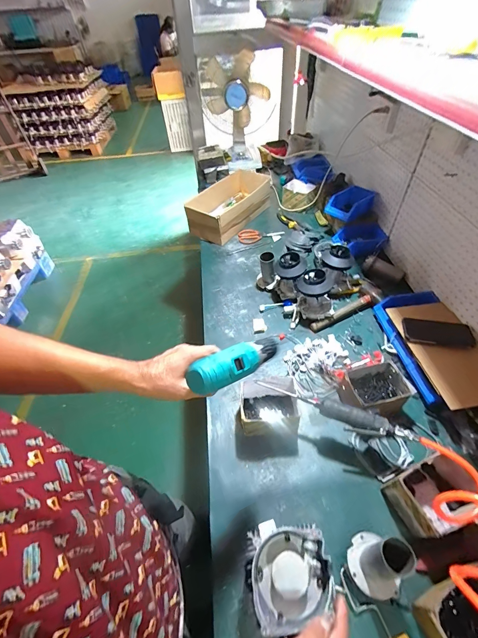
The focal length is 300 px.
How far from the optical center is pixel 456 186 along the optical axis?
32.30 inches

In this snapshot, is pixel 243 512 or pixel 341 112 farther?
pixel 341 112

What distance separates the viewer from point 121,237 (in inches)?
104.52

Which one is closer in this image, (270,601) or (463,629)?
(270,601)

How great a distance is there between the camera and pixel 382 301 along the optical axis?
961 millimetres

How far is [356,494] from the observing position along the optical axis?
651mm

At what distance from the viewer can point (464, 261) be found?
0.816 metres

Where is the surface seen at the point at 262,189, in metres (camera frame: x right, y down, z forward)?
(0.112, -0.607, 1.395)

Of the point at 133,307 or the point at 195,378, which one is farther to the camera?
the point at 133,307

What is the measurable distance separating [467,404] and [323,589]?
52.8 centimetres

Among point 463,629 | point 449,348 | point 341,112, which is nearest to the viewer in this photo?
point 463,629

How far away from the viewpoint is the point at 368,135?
112.4 centimetres

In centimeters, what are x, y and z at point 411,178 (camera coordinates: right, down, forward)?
(57.9, -47.0, 100.0)

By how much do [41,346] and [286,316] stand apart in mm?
754

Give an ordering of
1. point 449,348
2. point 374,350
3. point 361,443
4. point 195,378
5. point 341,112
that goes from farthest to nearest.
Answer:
point 341,112 > point 374,350 > point 449,348 > point 361,443 > point 195,378

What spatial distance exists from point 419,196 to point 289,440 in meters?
0.876

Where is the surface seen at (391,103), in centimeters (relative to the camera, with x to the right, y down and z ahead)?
(51.4, -72.6, 100.4)

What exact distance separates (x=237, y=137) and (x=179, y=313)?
1173 millimetres

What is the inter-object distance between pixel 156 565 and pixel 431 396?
0.726 m

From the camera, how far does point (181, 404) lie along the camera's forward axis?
1.572 m

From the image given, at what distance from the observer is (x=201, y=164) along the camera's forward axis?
1763 millimetres

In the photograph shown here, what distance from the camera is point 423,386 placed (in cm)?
78.2

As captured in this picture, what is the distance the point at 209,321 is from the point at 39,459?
0.810 metres
